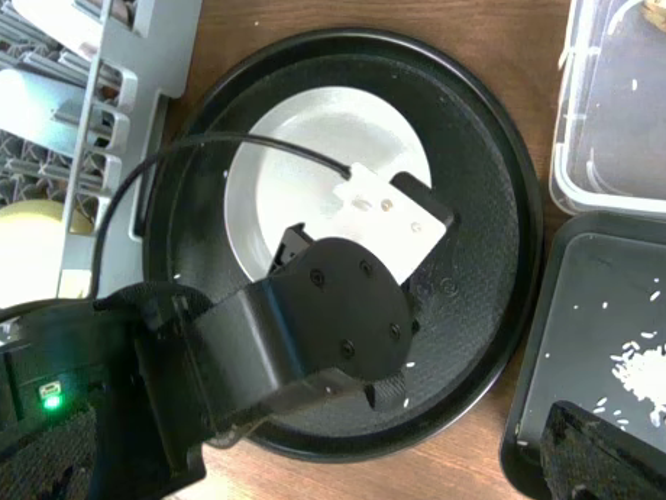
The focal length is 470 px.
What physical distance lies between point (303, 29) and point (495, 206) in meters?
0.243

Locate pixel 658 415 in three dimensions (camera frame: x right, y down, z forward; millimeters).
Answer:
(212, 108, 311)

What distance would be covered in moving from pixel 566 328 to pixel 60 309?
1.033 ft

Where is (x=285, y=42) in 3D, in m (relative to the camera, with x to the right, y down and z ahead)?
(-0.042, -0.186, 0.420)

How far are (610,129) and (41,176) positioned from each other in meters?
0.585

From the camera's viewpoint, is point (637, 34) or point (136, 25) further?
point (136, 25)

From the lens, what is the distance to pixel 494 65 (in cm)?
37.0

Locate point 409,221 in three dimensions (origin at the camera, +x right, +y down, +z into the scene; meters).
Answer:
(0.039, -0.015, 0.247)

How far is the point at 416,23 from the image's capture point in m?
0.397

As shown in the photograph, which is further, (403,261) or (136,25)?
(136,25)

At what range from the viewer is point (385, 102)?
15.53 inches

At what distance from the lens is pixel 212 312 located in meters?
0.170

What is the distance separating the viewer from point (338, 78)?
41.6 cm

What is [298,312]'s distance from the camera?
0.161 metres

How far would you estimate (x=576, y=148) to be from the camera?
0.334 meters

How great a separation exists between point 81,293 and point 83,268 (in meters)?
0.027

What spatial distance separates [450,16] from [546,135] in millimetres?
127

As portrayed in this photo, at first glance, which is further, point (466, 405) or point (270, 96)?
point (270, 96)

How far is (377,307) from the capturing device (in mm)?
187

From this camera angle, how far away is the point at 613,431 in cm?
7.9

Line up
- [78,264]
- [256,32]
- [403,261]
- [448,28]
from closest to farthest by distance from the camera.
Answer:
[403,261] < [448,28] < [78,264] < [256,32]

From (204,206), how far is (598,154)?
34.0 cm

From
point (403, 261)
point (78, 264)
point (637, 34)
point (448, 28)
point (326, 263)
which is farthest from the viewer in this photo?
point (78, 264)
